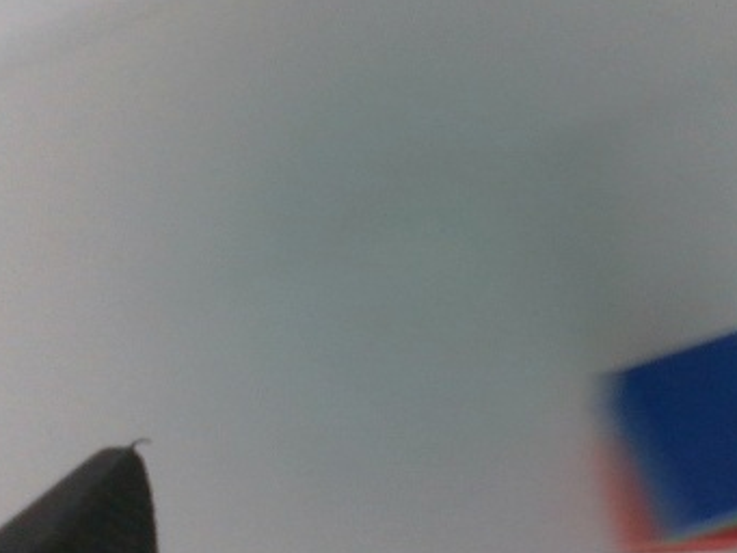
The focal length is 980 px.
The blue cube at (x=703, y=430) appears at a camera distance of 27.7 cm.
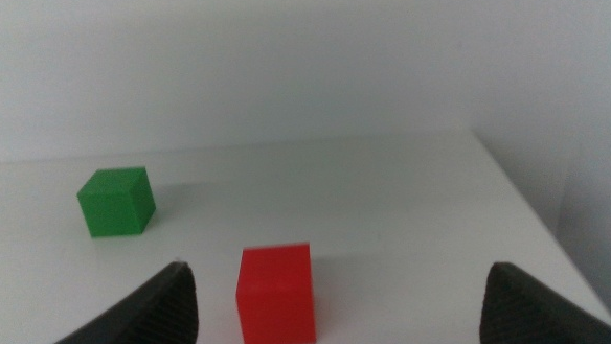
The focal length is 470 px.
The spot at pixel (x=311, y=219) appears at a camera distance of 47.3 cm.
